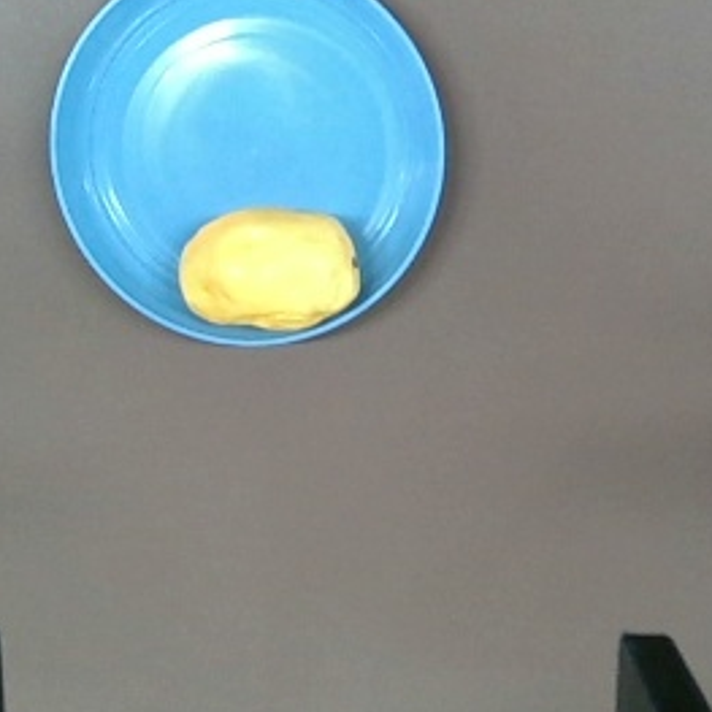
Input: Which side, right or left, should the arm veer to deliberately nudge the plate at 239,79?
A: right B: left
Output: B: left
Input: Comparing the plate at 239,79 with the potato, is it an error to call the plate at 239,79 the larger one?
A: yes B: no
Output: B: no
